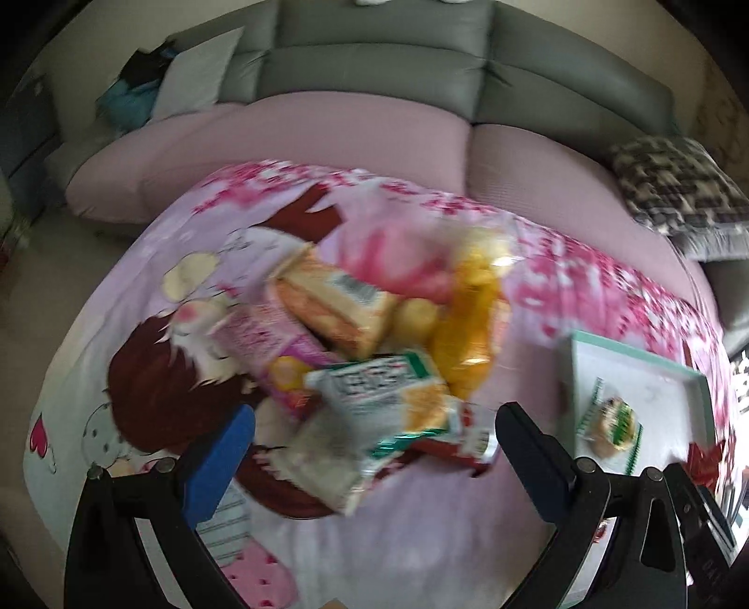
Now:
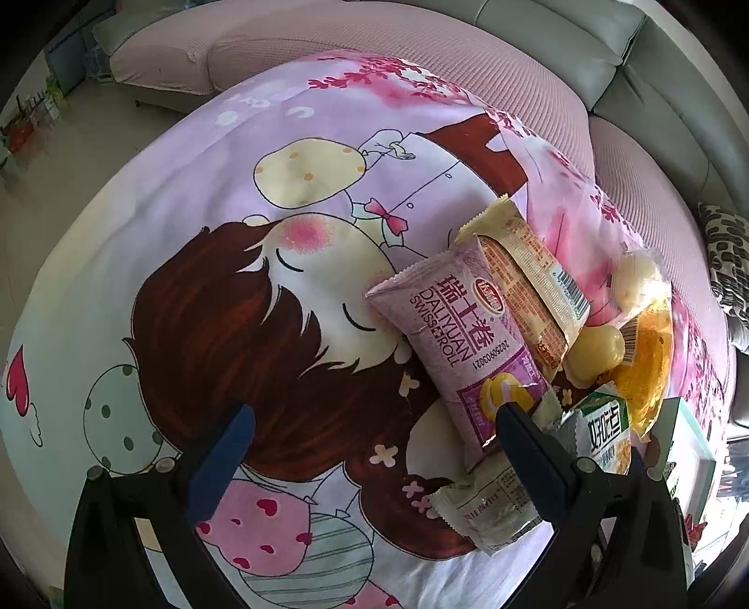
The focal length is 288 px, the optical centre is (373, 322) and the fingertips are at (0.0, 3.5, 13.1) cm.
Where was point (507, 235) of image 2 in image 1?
[292, 272]
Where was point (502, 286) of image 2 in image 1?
[294, 305]
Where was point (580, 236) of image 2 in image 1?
[403, 241]
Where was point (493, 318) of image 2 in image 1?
[269, 325]
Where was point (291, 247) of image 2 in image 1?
[181, 322]
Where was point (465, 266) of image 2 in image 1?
[258, 302]
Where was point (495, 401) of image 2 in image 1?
[284, 377]
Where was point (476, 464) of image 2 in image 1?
[297, 428]
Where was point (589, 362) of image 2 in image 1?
[409, 333]
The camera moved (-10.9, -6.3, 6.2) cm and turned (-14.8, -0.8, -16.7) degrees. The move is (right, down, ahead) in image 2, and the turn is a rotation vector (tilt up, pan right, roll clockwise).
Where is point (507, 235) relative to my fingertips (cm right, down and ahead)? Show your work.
Same point in image 1: (292, 272)
Lens distortion: too large to triangulate
Depth by eye ≈ 13.7 cm
Right of the camera ≈ 7.1 cm
Down from the camera ≈ -4.6 cm
From the fingertips = (right, down, depth) - fingertips = (7.1, -4.6, 13.7) - (0.0, 3.5, 13.1) = (7.1, -8.1, 0.6) cm
Between the fingers? no
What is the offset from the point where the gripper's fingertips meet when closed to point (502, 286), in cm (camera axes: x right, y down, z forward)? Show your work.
Same point in image 1: (294, 305)
Lens distortion: small
Corrected for the turn = (294, 305) rotated by (14.8, 0.8, 16.7) degrees = (314, 205)
Shift in x = 314 - 502 = -188 px
Pixels from centre = 314 - 373 = -59 px
Depth = (focal length × move right - pixels from centre × move ahead) / shift = (288 × (-10.9) - (-59) × 6.2) / (-188) = (-3139.2 - (-365.8)) / (-188) = -2773.4 / (-188) = 14.8 cm
Right of the camera ≈ 7.1 cm
Down from the camera ≈ -2.0 cm
From the fingertips = (right, down, depth) - fingertips = (7.1, -2.0, 14.8) - (0.0, 3.5, 13.1) = (7.1, -5.5, 1.7) cm
Between the fingers? no
